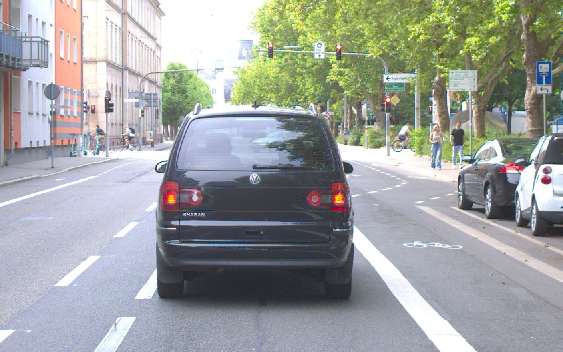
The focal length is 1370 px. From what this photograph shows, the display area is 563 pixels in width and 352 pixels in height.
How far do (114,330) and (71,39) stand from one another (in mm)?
55791

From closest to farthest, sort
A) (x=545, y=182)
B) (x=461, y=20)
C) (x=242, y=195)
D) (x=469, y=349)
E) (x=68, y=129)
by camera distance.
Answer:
(x=469, y=349)
(x=242, y=195)
(x=545, y=182)
(x=461, y=20)
(x=68, y=129)

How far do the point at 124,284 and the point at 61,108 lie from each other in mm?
48794

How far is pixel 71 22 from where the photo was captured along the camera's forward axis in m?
65.1

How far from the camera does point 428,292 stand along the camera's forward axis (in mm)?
13185

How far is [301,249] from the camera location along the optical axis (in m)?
11.3

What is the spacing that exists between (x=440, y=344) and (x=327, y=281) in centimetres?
237

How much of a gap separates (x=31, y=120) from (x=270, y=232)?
144 feet

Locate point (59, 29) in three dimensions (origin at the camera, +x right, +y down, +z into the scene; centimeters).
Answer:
(-995, -653, 6125)

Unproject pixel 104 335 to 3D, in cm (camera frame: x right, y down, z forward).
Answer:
(-131, 118, 1018)

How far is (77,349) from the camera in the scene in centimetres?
962

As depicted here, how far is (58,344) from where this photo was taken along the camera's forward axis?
31.8 ft

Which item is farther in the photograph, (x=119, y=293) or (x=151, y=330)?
(x=119, y=293)

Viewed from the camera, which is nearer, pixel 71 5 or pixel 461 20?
pixel 461 20

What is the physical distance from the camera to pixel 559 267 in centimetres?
1606

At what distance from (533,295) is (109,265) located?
4809mm

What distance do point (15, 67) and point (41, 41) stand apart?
10.6ft

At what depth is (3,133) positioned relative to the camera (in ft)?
167

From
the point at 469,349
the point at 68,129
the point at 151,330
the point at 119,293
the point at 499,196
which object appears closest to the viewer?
the point at 469,349

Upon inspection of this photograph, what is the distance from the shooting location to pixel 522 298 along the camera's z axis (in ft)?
42.6

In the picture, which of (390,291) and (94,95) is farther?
(94,95)

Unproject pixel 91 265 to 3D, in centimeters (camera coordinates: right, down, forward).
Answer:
(-211, 99, 1523)

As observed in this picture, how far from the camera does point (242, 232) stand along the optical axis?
1134 cm
